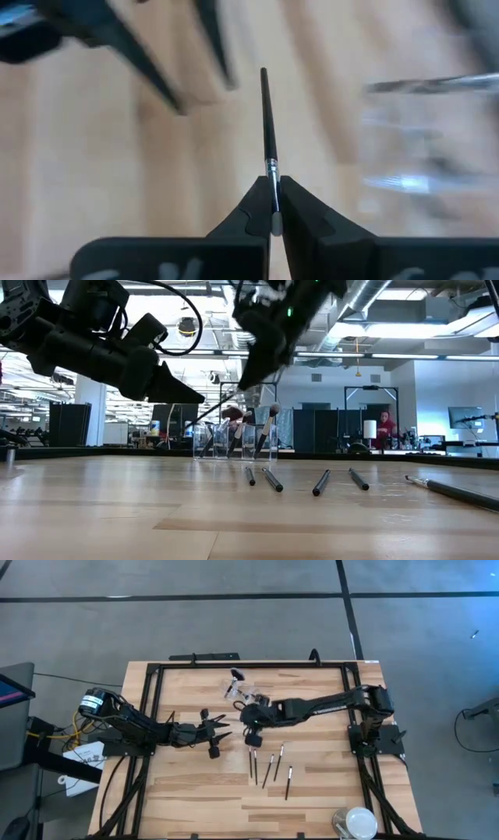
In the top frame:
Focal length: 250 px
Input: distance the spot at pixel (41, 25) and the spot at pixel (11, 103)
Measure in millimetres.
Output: 120
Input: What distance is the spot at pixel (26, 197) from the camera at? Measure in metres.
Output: 0.200
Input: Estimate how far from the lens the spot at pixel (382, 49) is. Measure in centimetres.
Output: 30.2
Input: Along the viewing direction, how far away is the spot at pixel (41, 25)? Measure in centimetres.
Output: 14.8
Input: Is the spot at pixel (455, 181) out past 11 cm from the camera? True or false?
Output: true
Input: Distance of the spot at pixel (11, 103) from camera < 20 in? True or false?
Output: true
